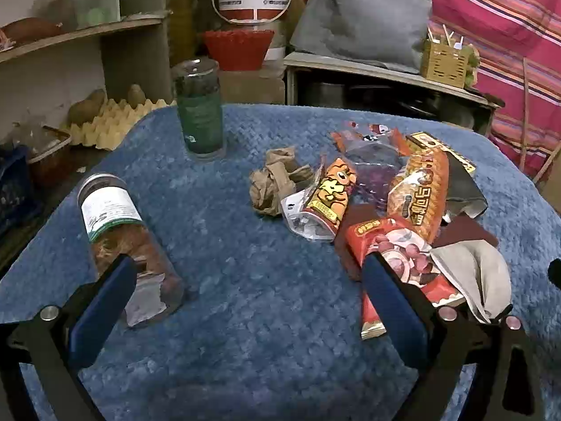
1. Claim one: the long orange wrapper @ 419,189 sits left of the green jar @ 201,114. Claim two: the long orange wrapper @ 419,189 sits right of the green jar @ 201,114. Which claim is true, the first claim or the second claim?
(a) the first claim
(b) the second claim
b
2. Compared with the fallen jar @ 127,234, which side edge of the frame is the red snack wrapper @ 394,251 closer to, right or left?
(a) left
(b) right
b
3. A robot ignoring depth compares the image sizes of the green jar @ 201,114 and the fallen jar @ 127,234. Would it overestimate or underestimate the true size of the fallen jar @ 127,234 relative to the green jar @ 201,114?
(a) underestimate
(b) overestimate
b
